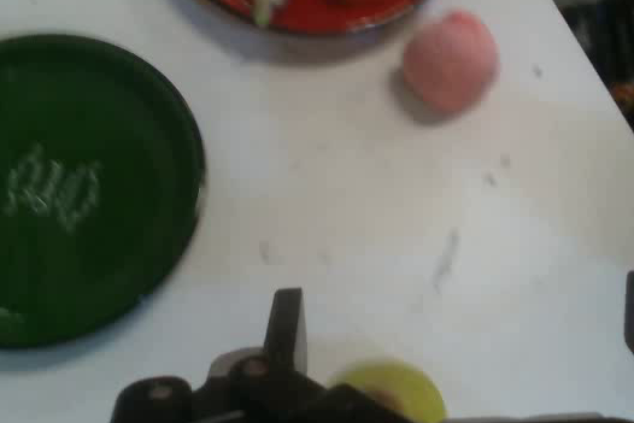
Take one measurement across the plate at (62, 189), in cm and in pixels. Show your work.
Real size ~ 21.7 cm
Opposite edges: (73, 36), (73, 339)
Size in pixels = 339 - 36 = 303 px
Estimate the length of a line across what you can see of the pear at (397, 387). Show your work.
Real size ~ 6.8 cm
Opposite edges: (349, 365), (445, 409)
Size in pixels = sqrt((445 - 349)**2 + (409 - 365)**2) = 106 px
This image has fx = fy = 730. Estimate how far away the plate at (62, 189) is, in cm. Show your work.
Distance from the camera = focal length * real size / size in pixels = 730 * 21.7 / 303 = 52.3 cm
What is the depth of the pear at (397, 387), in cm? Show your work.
Distance from the camera = focal length * real size / size in pixels = 730 * 6.8 / 106 = 46.8 cm
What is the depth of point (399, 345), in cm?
50.4
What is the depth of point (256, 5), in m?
0.546
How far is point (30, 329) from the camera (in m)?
0.472
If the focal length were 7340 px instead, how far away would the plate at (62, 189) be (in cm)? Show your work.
Distance from the camera = focal length * real size / size in pixels = 7340 * 21.7 / 303 = 525.7 cm
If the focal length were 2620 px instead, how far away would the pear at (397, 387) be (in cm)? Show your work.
Distance from the camera = focal length * real size / size in pixels = 2620 * 6.8 / 106 = 168.1 cm
